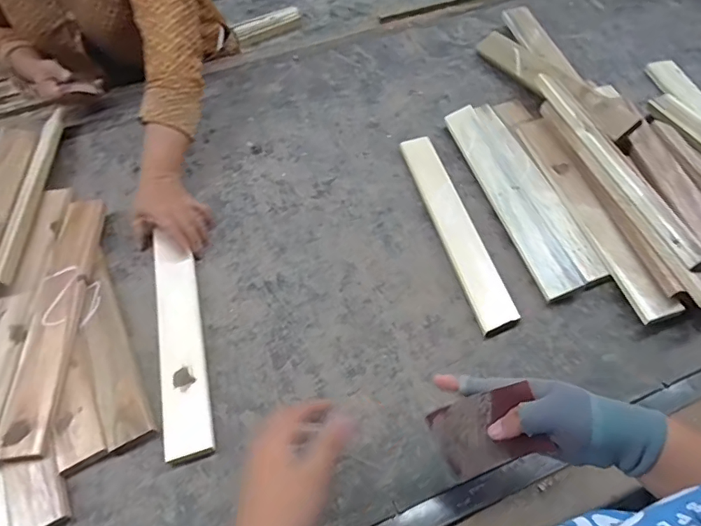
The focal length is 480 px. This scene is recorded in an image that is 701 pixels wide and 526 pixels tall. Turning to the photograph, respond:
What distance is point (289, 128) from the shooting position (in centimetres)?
85.2

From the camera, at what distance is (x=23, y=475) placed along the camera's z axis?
20.89 inches

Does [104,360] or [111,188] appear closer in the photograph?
[104,360]

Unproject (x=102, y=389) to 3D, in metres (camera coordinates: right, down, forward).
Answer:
(-0.287, 0.147, 0.584)

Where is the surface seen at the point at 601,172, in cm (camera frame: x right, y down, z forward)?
(34.6, -12.4, 64.4)

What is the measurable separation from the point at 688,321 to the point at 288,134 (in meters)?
0.657

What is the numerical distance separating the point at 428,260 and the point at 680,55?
28.40 inches

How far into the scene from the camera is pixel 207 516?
503mm

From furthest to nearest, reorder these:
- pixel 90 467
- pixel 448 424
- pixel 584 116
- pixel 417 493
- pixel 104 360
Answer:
pixel 584 116, pixel 104 360, pixel 90 467, pixel 417 493, pixel 448 424

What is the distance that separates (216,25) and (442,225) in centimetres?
67.2

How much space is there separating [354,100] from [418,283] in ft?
1.309

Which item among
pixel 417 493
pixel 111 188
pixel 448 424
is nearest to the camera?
pixel 448 424

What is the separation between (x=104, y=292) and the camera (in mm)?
659

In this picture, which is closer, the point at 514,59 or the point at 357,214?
the point at 357,214

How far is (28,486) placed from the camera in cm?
52.3

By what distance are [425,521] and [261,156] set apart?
591mm

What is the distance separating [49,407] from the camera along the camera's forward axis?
0.566 metres

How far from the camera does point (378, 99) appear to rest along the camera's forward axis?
2.864 ft

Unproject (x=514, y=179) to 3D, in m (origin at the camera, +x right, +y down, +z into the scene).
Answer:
(0.245, -0.124, 0.707)

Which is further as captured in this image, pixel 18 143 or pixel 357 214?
pixel 18 143

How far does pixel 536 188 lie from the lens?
0.700 m

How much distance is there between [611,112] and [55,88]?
35.49 inches

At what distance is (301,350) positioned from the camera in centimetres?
60.8
